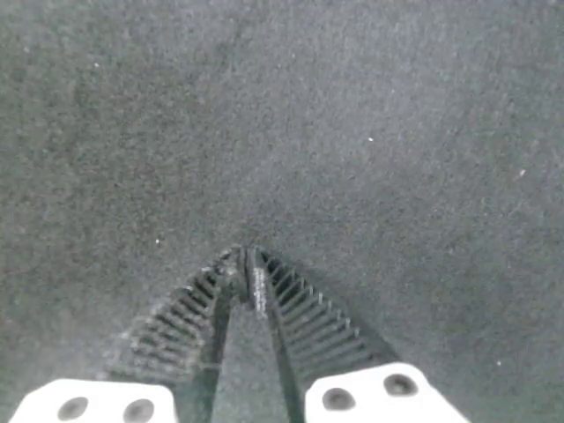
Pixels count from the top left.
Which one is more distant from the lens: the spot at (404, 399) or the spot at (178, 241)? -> spot at (178, 241)
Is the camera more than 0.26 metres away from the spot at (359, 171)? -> no
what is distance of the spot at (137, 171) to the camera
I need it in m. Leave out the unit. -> 0.118
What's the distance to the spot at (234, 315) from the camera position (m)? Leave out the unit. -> 0.126
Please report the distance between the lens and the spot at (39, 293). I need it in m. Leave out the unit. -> 0.124
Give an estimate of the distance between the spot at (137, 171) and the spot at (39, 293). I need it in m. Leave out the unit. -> 0.050
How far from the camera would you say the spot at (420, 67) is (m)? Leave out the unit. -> 0.115
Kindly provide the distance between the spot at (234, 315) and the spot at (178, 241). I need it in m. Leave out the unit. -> 0.029
